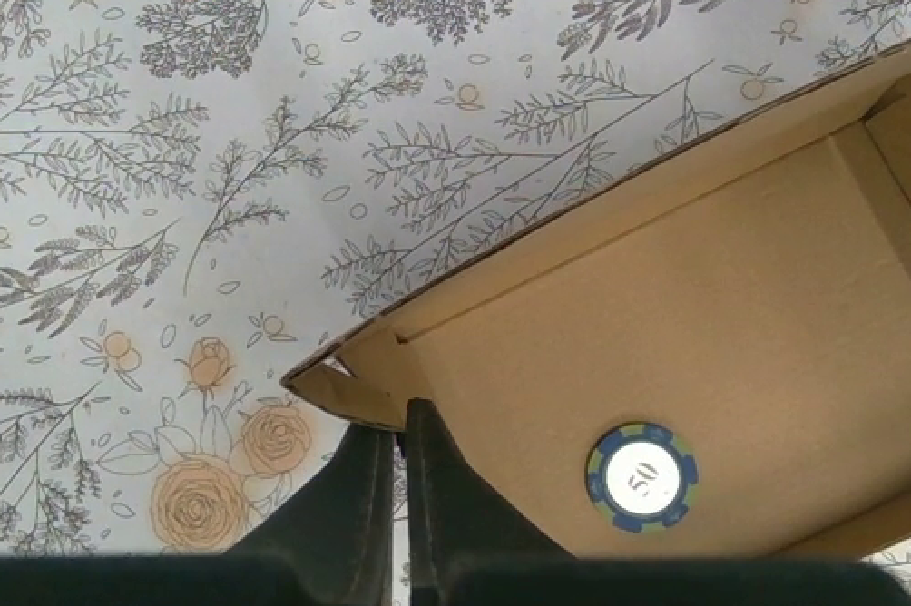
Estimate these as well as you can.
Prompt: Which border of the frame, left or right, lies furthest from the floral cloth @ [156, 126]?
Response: right

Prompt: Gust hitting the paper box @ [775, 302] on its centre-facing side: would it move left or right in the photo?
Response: right

